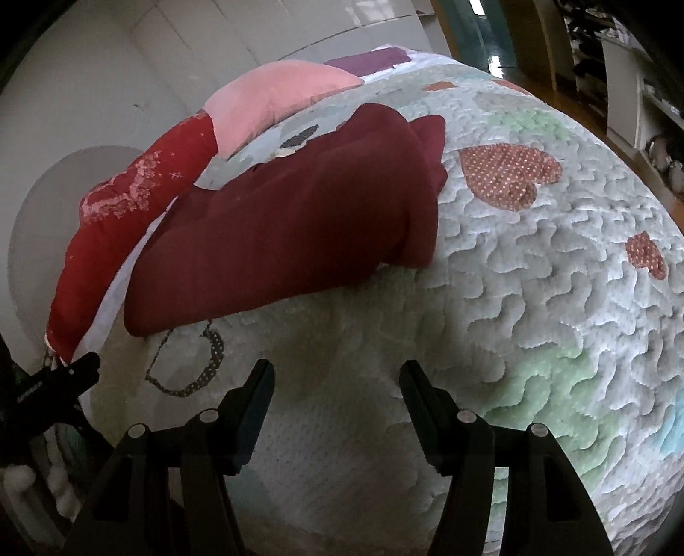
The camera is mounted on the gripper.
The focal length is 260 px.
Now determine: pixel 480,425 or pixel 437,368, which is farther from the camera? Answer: pixel 437,368
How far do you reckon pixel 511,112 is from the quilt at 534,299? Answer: 25.5 cm
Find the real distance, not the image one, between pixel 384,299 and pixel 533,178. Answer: 15.4 cm
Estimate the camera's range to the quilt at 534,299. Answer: 10.9 cm
